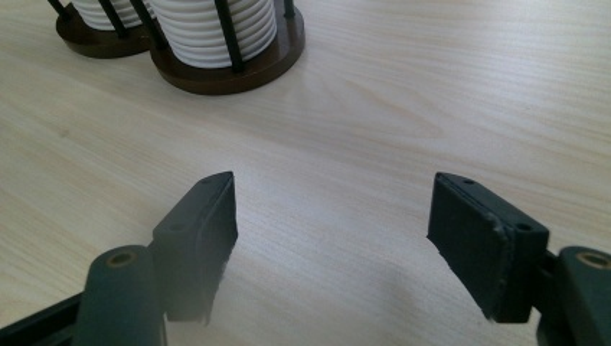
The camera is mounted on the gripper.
1. Of pixel (337, 293) and pixel (486, 309), which has the smaller depth?
Pixel (486, 309)
2. which one is more distant pixel (143, 180) or pixel (26, 65)
Pixel (26, 65)
3. Give the depth of pixel (580, 238) relative to the camera. Measure in cm.
Around 13.3 cm
